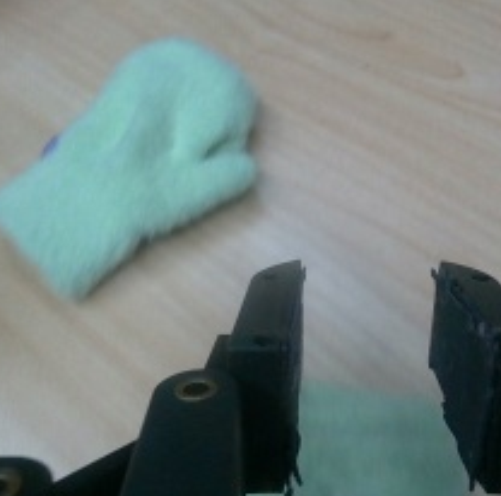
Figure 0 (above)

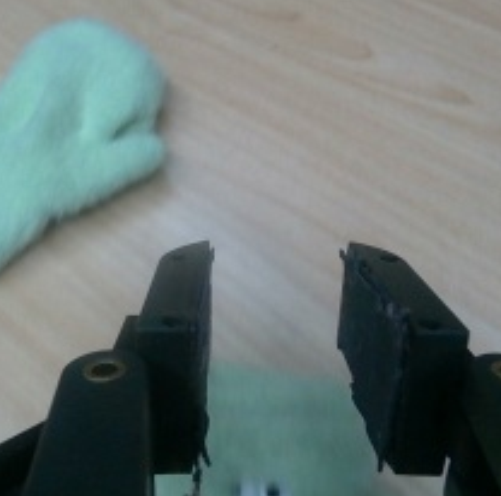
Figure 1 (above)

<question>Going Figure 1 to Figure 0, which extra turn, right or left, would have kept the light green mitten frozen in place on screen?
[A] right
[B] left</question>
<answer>A</answer>
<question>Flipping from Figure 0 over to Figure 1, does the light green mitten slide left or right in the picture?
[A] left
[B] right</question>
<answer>A</answer>
